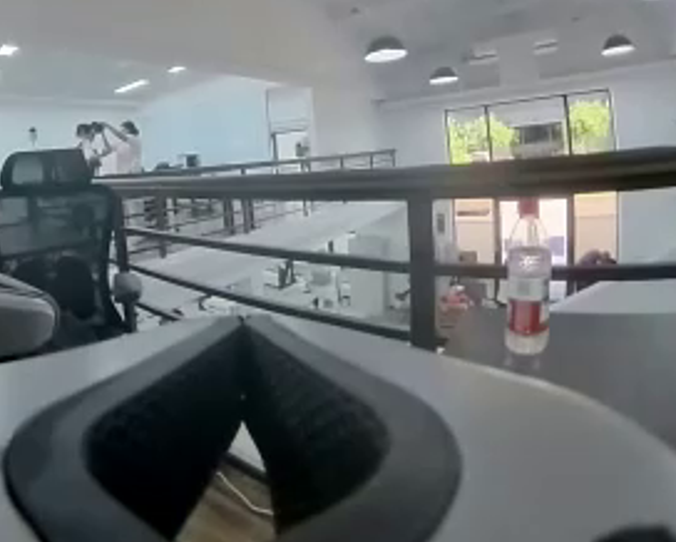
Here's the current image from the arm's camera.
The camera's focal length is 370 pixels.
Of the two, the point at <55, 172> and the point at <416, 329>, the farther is the point at <55, 172>.
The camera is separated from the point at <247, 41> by 3886 mm.
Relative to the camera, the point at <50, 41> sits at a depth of 2022 mm.
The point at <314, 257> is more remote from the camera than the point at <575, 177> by 377 mm.
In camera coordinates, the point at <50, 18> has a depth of 1945 mm.
